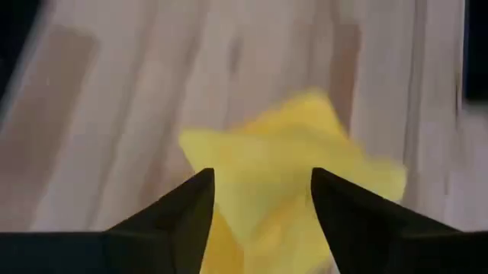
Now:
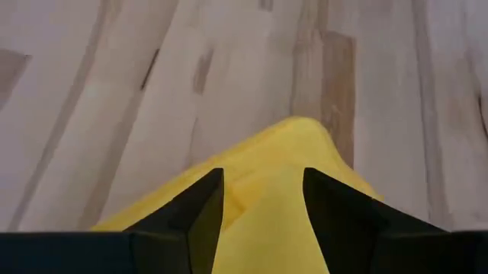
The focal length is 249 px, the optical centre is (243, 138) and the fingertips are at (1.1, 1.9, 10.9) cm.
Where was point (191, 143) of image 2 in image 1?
[227, 112]
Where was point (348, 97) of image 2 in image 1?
[352, 73]
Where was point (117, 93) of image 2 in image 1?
[169, 72]
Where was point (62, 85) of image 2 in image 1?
[126, 65]
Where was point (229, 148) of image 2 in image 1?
[256, 119]
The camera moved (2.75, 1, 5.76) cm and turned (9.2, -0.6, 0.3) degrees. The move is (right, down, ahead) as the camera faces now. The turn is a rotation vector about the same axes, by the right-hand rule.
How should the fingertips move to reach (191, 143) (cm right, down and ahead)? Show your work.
Same point in image 1: (227, 112)
Lens distortion: small
Corrected for the turn = (227, 112) rotated by (-9.2, 0.6, -0.3) degrees = (230, 152)
Disparity in x = 230 - 191 = 39 px
Pixels from centre = 230 - 243 = -13 px
Depth = (focal length * move right - pixels from centre * move ahead) / disparity = (249 * 2.75 - (-13) * 5.76) / 39 = (684.75 - (-74.88)) / 39 = 759.63 / 39 = 19.5 cm
Right of the camera = (x - centre x) * depth / focal length = (191 - 243) * 19.5 / 249 = -4.1 cm
Down from the camera = (y - centre y) * depth / focal length = (143 - 138) * 19.5 / 249 = 0.4 cm
Offset = (right, down, depth) - fingertips = (-4.1, 0.4, 19.5) - (1.1, 1.9, 10.9) = (-5.2, -1.5, 8.6) cm
Between the fingers? no
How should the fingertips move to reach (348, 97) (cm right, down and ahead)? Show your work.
Same point in image 1: (352, 73)
Lens distortion: small
Corrected for the turn = (352, 73) rotated by (-9.2, 0.6, -0.3) degrees = (352, 114)
Disparity in y = 114 - 97 = 17 px
Pixels from centre = 114 - 138 = -24 px
Depth = (focal length * move down - pixels from centre * move ahead) / disparity = (249 * 1 - (-24) * 5.76) / 17 = (249 - (-138.24)) / 17 = 387.24 / 17 = 22.8 cm
Right of the camera = (x - centre x) * depth / focal length = (348 - 243) * 22.8 / 249 = 9.6 cm
Down from the camera = (y - centre y) * depth / focal length = (97 - 138) * 22.8 / 249 = -3.8 cm
Offset = (right, down, depth) - fingertips = (9.6, -3.8, 22.8) - (1.1, 1.9, 10.9) = (8.5, -5.7, 11.9) cm
Between the fingers? no
